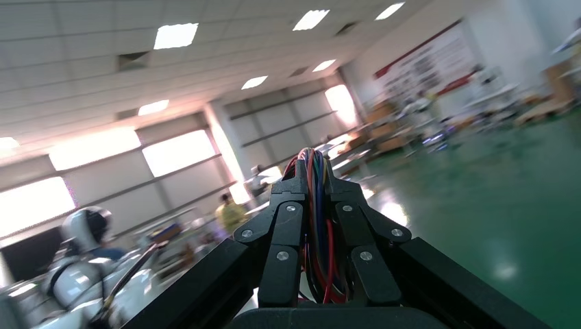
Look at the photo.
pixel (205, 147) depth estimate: 28.2 feet
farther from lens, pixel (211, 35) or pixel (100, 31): pixel (211, 35)
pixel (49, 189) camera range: 21.9 feet
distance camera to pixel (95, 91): 17.5 feet
